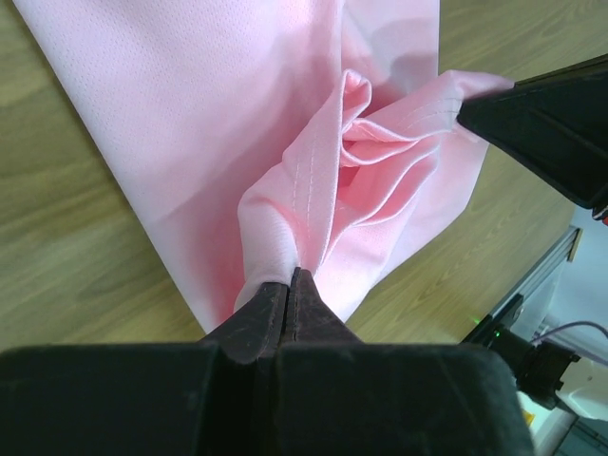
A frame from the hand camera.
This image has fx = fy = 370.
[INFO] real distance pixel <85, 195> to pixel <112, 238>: 2.3 cm
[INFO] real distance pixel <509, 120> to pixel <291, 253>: 13.5 cm
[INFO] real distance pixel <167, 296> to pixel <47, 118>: 9.7 cm
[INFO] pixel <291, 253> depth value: 13.5 cm
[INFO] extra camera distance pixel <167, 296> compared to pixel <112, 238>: 3.0 cm
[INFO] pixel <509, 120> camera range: 18.5 cm
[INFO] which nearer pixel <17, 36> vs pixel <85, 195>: Pixel <17, 36>
